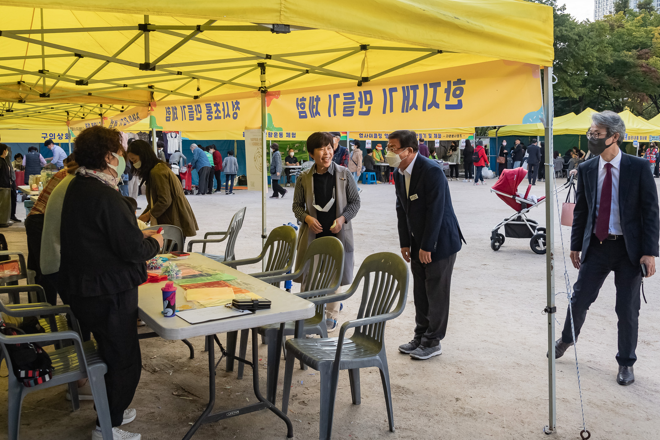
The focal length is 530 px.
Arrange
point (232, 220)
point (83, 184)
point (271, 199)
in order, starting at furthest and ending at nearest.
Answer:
point (271, 199), point (232, 220), point (83, 184)

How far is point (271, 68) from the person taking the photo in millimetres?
5472

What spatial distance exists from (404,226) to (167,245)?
106 inches

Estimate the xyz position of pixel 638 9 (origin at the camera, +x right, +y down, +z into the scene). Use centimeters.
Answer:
(3149, -2145, 5295)

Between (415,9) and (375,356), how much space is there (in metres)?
1.90

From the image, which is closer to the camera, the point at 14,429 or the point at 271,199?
the point at 14,429

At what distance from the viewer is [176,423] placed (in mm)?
3237

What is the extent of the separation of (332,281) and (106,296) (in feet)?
5.19

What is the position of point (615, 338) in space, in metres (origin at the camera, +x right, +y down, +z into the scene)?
(2.43, 1.01, 4.50)

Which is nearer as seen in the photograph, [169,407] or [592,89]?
[169,407]

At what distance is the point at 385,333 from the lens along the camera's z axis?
15.9 feet

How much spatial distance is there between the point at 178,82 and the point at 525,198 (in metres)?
5.22

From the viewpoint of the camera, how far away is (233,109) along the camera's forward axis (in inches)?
254

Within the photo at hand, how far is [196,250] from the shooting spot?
8955 millimetres

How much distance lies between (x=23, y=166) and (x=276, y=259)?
1725 cm

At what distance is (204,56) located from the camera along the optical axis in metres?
5.45

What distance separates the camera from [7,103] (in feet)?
32.9

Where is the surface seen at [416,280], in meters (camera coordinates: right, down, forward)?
(0.69, 0.48, 4.23)

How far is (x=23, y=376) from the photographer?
271 cm

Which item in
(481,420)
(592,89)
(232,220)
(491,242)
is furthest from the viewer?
(592,89)

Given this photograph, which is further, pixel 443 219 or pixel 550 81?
pixel 443 219

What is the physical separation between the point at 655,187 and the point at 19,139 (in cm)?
2100

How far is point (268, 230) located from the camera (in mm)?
10535
